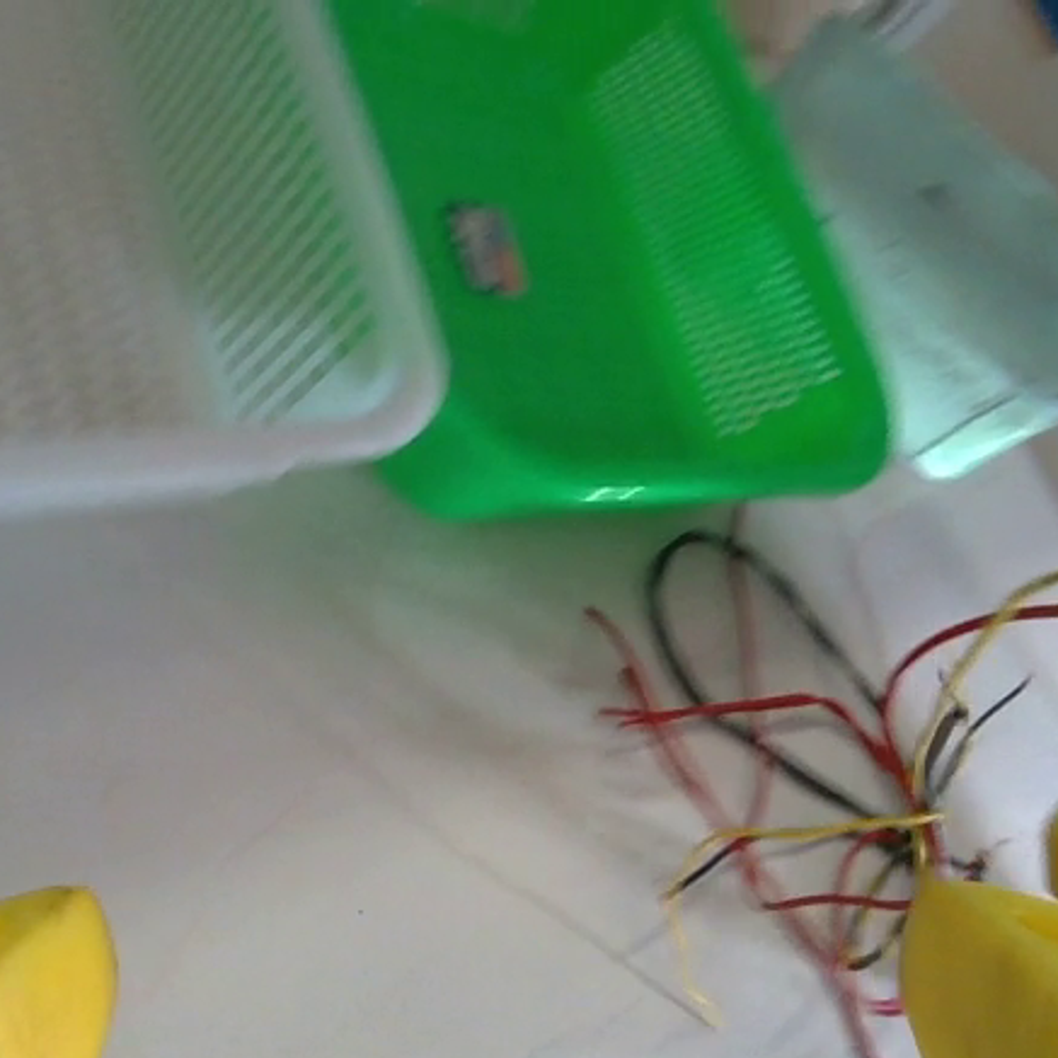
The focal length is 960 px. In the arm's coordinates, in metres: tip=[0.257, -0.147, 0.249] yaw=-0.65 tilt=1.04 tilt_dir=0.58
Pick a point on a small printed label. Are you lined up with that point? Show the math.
Small printed label: pixel (480, 228)
Going straight down, the gripper lands at: (106, 1044)
Error right in the image ≈ 0.113 m
Error up in the image ≈ 0.379 m
Image right, in the arm's axes = (cos(yaw), sin(yaw)) = (cos(-0.65), sin(-0.65)) = (0.796, -0.605)
Image up, in the arm's axes = (-sin(yaw), cos(yaw)) = (0.605, 0.796)
Move = error right · image right + error up · image up = 0.113 · (0.796, -0.605) + 0.379 · (0.605, 0.796) = (0.319, 0.233) m
New position = tip + move = (0.257, -0.147) + (0.319, 0.233) = (0.576, 0.086) m
Length of the move = √(0.319² + 0.233²) = 0.395 m
Lined up (within 0.02 m)? 0.395 ≥ 0.02, so no
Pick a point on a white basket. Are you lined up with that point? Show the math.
White basket: pixel (56, 253)
Going straight down, the gripper lands at: (106, 1044)
Error right in the image ≈ -0.070 m
Error up in the image ≈ 0.270 m
Image right, in the arm's axes = (cos(yaw), sin(yaw)) = (cos(-0.65), sin(-0.65)) = (0.796, -0.605)
Image up, in the arm's axes = (-sin(yaw), cos(yaw)) = (0.605, 0.796)
Move = error right · image right + error up · image up = -0.070 · (0.796, -0.605) + 0.270 · (0.605, 0.796) = (0.108, 0.257) m
New position = tip + move = (0.257, -0.147) + (0.108, 0.257) = (0.365, 0.110) m
Length of the move = √(0.108² + 0.257²) = 0.279 m
Lined up (within 0.02 m)? 0.279 ≥ 0.02, so no
